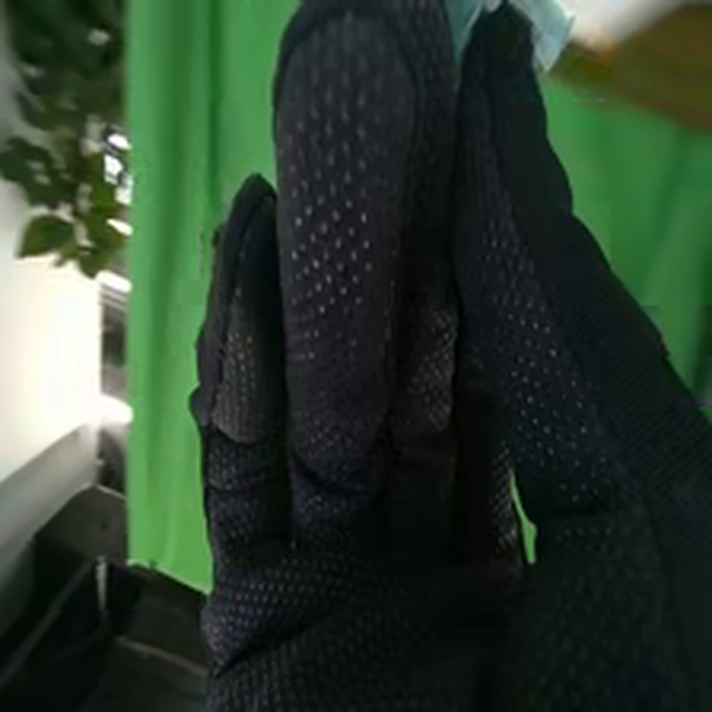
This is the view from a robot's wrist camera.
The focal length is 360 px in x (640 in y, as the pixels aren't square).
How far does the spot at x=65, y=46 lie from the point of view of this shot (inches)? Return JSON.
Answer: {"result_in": 86.1}
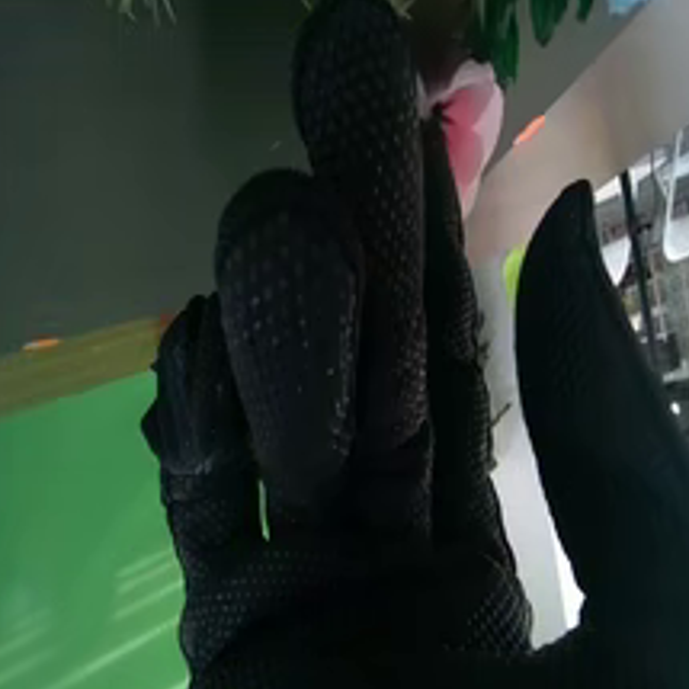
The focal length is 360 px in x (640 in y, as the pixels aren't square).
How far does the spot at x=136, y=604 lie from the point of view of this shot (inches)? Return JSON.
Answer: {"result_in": 41.8}
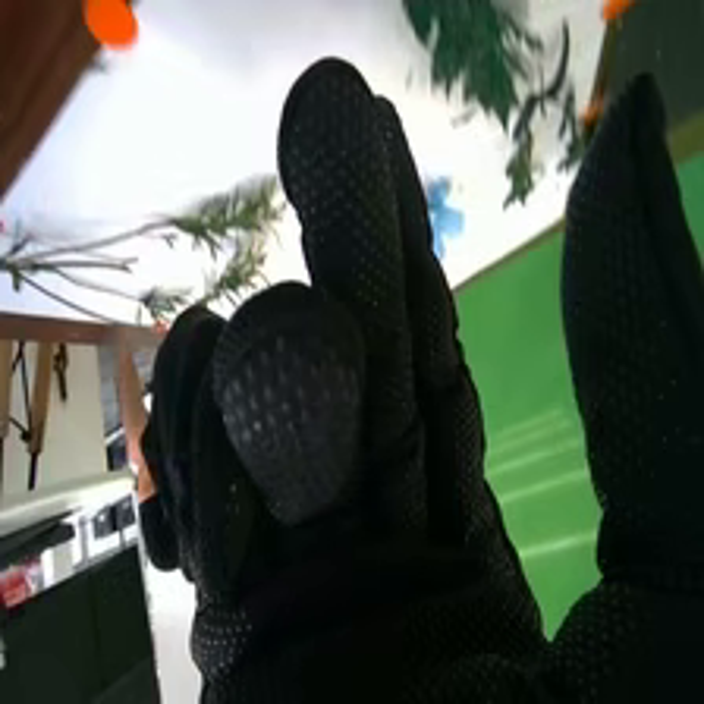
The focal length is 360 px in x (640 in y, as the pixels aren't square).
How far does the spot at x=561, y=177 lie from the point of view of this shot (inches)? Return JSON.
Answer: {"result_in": 11.9}
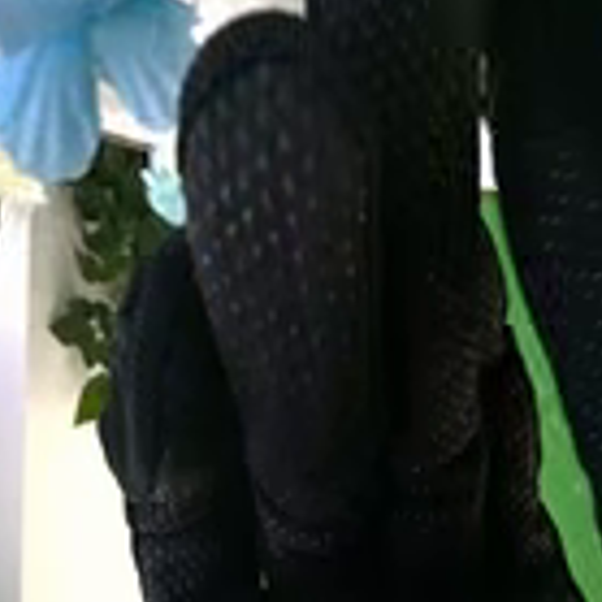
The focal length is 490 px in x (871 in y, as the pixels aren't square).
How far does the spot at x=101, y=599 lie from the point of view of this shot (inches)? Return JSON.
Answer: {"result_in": 134.5}
